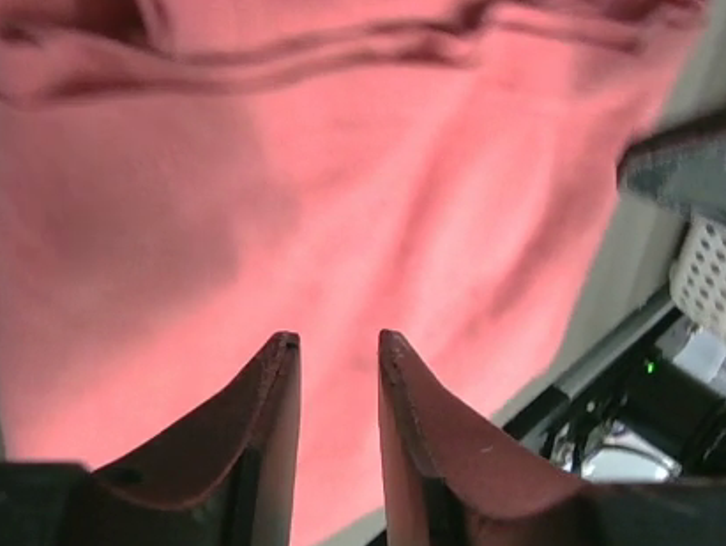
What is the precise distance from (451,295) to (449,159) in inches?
2.36

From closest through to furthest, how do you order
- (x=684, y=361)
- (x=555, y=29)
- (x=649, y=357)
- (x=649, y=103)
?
1. (x=555, y=29)
2. (x=649, y=103)
3. (x=649, y=357)
4. (x=684, y=361)

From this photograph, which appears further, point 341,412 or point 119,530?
point 341,412

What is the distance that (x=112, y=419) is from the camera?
0.519 ft

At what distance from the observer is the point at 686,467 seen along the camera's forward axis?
1.594 feet

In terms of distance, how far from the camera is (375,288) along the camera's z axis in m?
0.207

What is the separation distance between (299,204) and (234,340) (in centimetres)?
3.9

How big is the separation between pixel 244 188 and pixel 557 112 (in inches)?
4.48

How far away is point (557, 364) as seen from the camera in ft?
1.382

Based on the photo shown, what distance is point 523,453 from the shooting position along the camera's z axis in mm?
87

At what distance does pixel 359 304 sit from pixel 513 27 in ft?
0.286

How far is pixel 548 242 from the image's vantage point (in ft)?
0.884

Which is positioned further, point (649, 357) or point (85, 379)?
point (649, 357)

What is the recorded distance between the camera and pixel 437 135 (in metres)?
0.182

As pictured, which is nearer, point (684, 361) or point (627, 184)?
point (627, 184)

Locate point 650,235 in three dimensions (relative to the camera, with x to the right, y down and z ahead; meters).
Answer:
(0.170, -0.022, 0.415)

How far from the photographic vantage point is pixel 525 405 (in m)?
0.434

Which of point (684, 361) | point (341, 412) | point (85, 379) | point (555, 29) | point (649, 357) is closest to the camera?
point (85, 379)

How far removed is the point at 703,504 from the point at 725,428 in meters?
0.509

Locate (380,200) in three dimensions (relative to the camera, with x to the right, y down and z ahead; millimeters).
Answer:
(5, -19, 183)

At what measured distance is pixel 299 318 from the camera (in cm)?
19.0

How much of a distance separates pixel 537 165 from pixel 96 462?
0.526ft

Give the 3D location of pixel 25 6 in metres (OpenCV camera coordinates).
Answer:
(-0.052, -0.041, 0.103)
